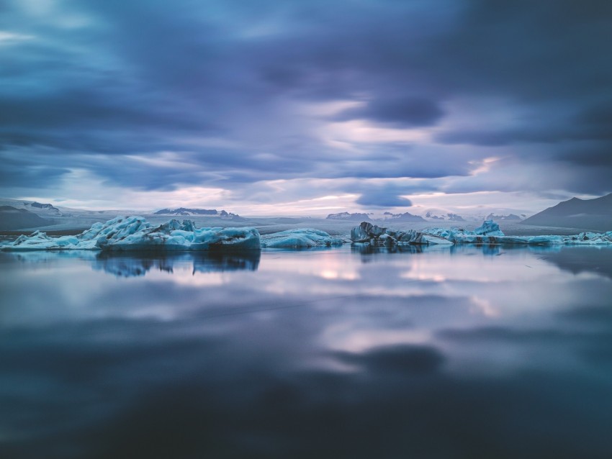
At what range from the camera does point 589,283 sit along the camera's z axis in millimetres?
11641

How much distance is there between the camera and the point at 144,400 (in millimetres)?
3479

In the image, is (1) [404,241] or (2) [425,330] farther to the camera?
(1) [404,241]

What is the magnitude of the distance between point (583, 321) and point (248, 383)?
19.9 feet

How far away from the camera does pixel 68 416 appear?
322 cm

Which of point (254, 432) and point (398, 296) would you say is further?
point (398, 296)

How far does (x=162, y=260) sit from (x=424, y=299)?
593 inches

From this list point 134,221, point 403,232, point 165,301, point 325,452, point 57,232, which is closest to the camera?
point 325,452

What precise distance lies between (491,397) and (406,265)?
14543 millimetres

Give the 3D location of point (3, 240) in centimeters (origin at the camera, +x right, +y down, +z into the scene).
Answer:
(-3423, 126, 4456)

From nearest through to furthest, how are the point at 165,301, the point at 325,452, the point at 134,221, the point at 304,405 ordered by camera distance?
the point at 325,452 → the point at 304,405 → the point at 165,301 → the point at 134,221

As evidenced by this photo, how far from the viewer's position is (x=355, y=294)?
9.62 m

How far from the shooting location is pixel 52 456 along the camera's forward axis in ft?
8.75

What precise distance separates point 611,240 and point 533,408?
49362 mm

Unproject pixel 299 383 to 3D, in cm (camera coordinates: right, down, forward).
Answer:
(-7, 152, 391)

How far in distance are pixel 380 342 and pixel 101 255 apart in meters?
22.3

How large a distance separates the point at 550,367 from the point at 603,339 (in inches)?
72.2

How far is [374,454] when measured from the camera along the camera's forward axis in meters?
2.68

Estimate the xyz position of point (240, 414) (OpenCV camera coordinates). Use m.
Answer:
(-0.54, 1.52, 3.24)

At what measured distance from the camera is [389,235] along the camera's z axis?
129ft

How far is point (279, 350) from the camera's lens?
5.05m

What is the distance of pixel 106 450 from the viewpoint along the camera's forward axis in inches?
107

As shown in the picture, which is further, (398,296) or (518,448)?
(398,296)
